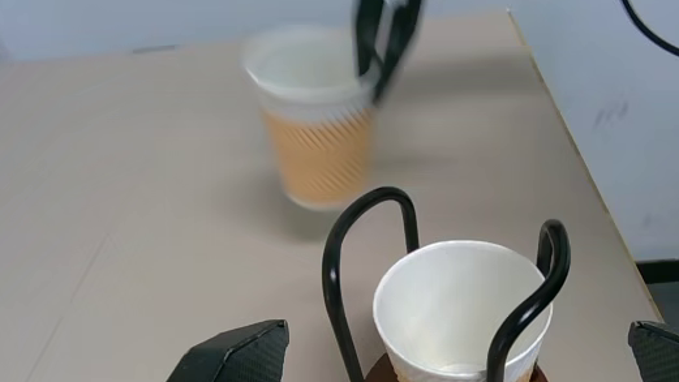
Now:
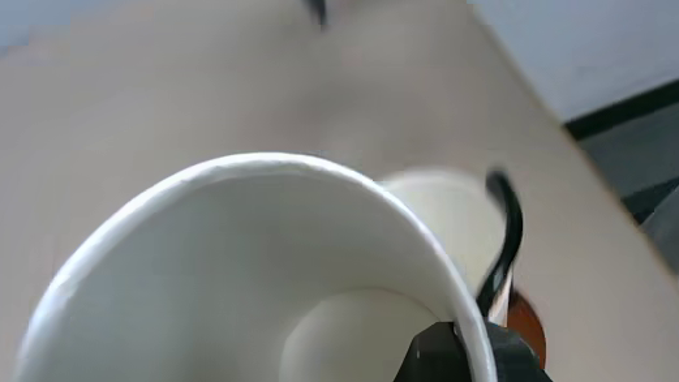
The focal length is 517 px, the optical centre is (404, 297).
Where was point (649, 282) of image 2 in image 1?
out of view
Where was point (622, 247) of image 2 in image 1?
hidden
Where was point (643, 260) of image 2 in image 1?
hidden
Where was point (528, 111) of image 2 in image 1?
[593, 215]
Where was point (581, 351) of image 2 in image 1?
out of view
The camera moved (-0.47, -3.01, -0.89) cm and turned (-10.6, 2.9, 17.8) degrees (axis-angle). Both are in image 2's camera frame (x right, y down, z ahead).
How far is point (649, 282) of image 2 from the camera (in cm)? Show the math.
Match in image 1: out of view, so can't triangulate
Depth by eye ≈ 29.1 cm
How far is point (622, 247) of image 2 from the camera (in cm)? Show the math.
Match in image 1: hidden, so can't triangulate
Depth by eye ≈ 30.5 cm
